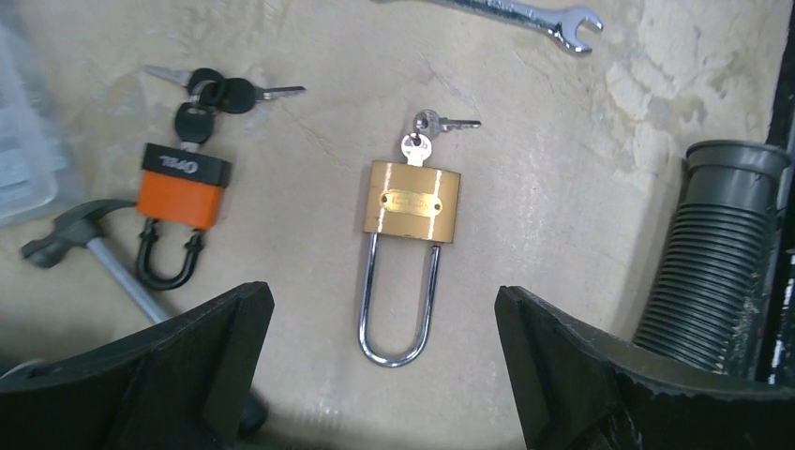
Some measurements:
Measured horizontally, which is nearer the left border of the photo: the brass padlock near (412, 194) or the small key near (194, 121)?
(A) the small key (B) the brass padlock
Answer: (A) the small key
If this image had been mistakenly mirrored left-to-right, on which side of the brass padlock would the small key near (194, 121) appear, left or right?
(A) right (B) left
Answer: (A) right
